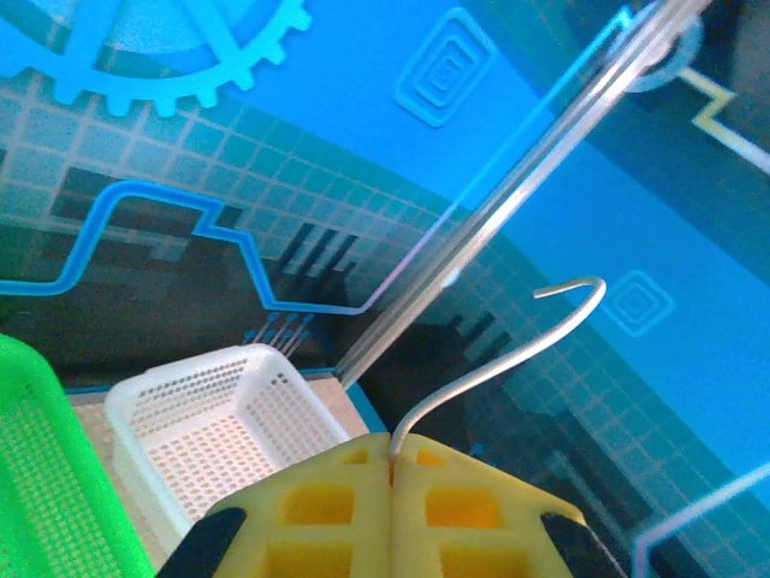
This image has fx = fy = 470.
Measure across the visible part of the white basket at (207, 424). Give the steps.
Physical size: about 24.5 cm
Edges: (123, 481), (295, 371)
Size in the image = sqrt((295 - 123)^2 + (481 - 371)^2) = 204 px
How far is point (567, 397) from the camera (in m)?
0.710
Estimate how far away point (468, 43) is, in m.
0.518
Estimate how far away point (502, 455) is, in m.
0.764
